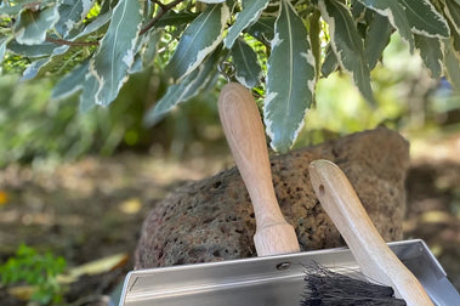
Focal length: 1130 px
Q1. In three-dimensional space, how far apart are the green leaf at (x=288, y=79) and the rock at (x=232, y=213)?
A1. around 17.0 cm

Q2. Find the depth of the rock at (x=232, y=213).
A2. around 91.0 cm

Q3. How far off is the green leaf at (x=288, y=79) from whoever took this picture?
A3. around 76.9 cm

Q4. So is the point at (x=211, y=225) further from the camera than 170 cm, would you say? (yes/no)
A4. no

